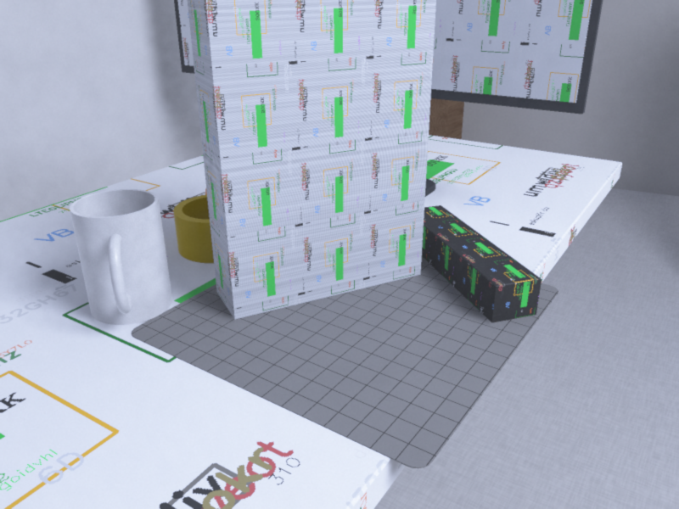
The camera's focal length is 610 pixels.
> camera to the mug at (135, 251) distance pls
Approx. 20.6 in
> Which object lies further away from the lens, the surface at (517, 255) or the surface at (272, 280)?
The surface at (517, 255)
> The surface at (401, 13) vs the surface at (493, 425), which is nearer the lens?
The surface at (401, 13)
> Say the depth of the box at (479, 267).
Approx. 22.1 in
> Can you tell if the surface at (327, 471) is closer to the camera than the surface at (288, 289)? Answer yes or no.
Yes
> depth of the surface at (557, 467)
Approx. 61.4 in
